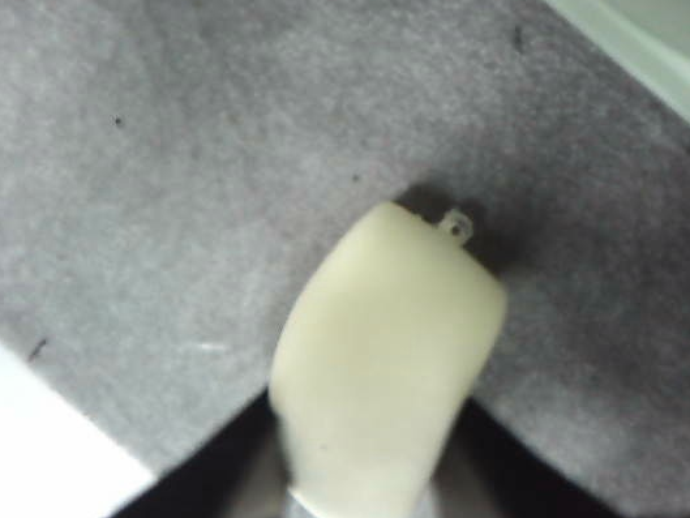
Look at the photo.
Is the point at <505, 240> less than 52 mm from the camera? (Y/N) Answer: N.
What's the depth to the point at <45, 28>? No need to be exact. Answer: Around 13 cm.
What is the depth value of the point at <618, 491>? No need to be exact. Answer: Around 13 cm.
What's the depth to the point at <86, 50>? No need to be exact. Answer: Around 13 cm.
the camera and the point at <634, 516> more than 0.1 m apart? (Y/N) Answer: Y.
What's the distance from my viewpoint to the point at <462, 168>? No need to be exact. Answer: Around 12 cm.
